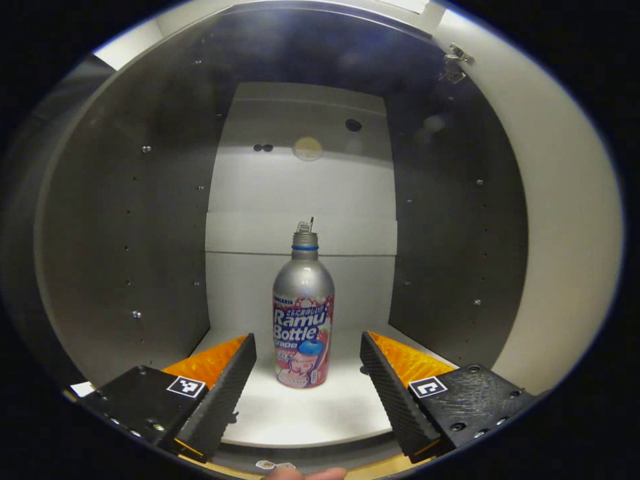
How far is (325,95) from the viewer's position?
0.394m

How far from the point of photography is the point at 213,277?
0.336 m

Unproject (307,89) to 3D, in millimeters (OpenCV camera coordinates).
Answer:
(-28, -407, 385)

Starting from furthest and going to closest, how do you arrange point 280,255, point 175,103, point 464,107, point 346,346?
point 280,255 > point 346,346 > point 464,107 > point 175,103

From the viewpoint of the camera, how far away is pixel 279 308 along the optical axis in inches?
7.08

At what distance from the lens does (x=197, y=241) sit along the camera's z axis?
0.297m

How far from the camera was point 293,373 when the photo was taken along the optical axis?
0.176 meters

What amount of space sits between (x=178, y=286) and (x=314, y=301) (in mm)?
181

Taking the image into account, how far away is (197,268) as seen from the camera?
296mm

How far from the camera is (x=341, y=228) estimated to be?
38.0 centimetres

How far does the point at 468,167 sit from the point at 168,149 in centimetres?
35.6

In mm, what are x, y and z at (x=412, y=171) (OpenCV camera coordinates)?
(164, -138, 336)

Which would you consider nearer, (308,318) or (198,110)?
(308,318)

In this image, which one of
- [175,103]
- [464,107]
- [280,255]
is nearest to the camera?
[175,103]

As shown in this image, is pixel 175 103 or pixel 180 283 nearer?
pixel 175 103

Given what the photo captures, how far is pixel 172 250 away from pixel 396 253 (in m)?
0.372

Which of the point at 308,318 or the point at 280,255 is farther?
the point at 280,255

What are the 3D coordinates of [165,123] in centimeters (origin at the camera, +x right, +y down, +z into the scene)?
(-15.8, -13.8, 14.4)

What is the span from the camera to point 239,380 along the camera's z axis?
92mm

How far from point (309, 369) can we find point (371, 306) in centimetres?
23.8

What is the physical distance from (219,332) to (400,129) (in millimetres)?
563

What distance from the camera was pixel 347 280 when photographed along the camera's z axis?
380 millimetres

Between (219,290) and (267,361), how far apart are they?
0.171 meters
